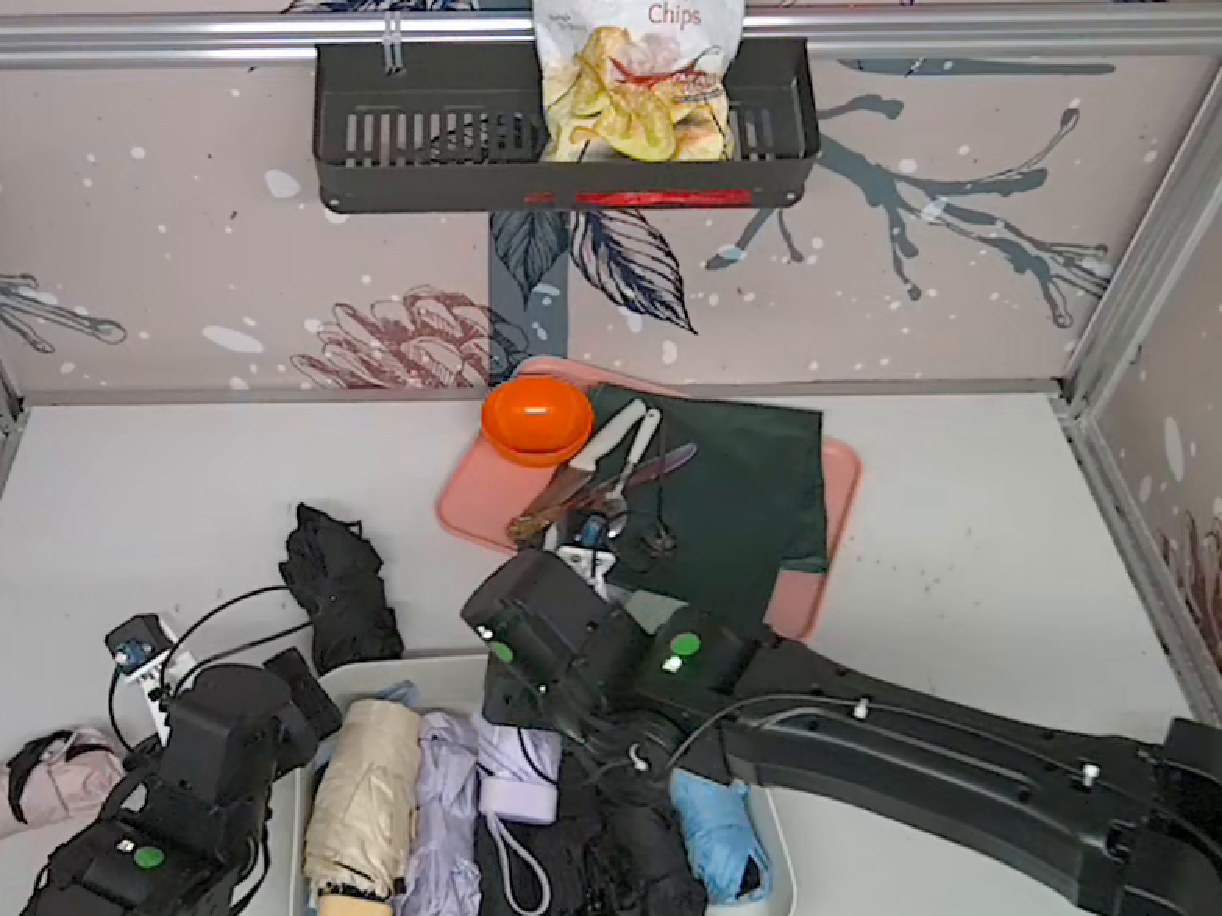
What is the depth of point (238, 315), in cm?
121.1
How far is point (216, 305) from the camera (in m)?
1.205
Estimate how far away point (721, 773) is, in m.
0.572
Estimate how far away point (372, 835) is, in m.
0.824
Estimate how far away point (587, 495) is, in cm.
114.2
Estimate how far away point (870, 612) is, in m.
1.049
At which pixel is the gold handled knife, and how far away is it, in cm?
(568, 479), 115.6 cm
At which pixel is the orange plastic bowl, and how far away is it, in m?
(531, 418), 1.143 m
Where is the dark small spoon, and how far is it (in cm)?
(657, 542), 108.0 cm
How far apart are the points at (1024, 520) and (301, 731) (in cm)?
79.4
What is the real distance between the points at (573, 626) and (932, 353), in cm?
80.1
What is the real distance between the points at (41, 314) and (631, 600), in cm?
69.4
